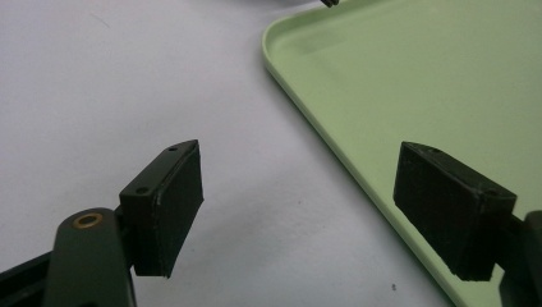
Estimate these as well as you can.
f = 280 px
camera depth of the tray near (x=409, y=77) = 210 millimeters
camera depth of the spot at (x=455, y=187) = 73 millimeters
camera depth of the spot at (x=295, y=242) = 143 millimeters
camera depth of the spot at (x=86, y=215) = 67 millimeters
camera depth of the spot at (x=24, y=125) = 152 millimeters
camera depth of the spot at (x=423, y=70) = 217 millimeters
